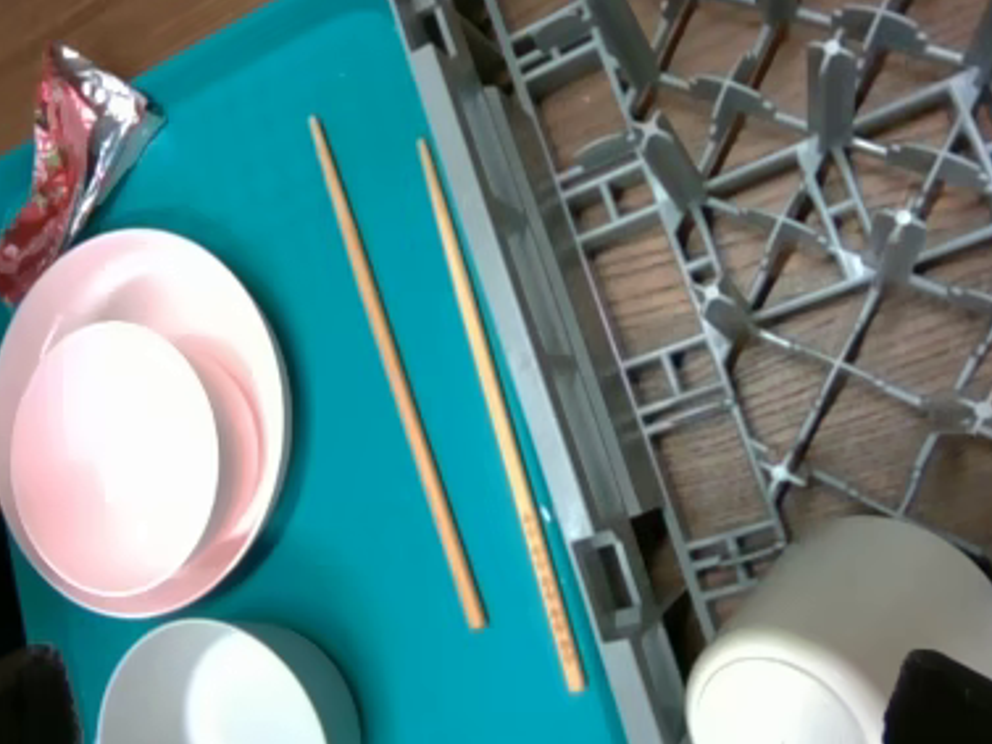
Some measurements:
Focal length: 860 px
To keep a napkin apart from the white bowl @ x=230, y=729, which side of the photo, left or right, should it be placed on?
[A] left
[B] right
[B] right
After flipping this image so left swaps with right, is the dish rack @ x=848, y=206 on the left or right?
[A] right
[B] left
[B] left
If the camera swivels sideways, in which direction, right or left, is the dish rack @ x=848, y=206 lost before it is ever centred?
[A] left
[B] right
[A] left
